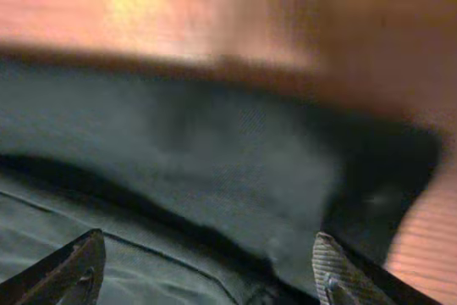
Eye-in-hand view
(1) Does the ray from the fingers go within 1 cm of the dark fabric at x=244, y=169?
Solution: no
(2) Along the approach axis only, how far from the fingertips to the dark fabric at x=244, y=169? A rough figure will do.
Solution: Close to 3 cm.
